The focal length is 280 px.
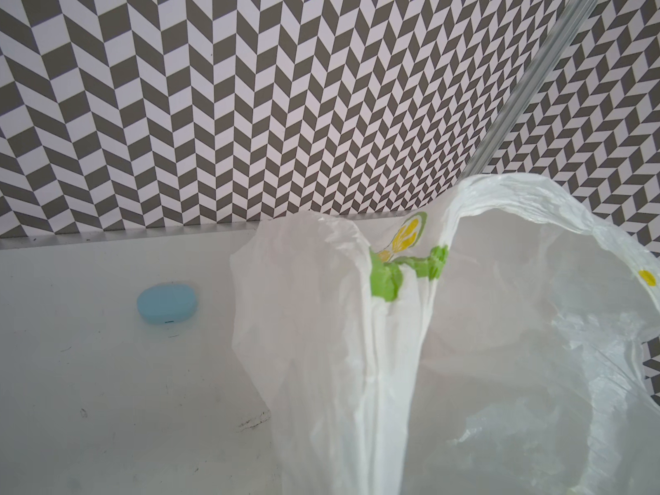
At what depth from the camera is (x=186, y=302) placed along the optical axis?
340 mm

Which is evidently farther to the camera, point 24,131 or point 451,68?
point 451,68

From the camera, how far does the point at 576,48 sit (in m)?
0.513

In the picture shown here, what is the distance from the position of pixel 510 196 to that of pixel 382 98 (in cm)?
38.8

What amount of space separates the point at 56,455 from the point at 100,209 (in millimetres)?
277

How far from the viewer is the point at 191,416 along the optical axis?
0.906 feet

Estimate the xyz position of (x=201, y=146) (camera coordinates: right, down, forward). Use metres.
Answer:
(-0.176, -0.129, 0.393)

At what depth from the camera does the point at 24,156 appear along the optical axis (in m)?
0.324

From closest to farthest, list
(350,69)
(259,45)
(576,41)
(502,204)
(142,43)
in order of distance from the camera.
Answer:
(502,204) → (142,43) → (259,45) → (350,69) → (576,41)

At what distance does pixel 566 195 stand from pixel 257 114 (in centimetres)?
36.7

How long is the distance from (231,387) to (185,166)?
0.941ft

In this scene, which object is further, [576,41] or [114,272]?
[576,41]

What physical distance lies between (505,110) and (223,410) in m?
0.745

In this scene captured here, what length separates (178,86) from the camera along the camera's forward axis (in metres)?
0.339

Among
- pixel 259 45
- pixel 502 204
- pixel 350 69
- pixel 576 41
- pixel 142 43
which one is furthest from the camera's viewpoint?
pixel 576 41

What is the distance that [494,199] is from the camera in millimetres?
131

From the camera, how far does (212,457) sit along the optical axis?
25.9cm

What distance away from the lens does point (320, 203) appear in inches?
22.13

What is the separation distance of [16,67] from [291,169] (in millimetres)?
307

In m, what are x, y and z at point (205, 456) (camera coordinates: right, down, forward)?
(-0.120, 0.189, 0.258)

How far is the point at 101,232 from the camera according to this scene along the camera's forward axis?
41.0 centimetres

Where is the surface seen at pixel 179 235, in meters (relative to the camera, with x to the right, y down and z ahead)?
(-0.229, -0.015, 0.430)

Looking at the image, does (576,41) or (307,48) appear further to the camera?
(576,41)
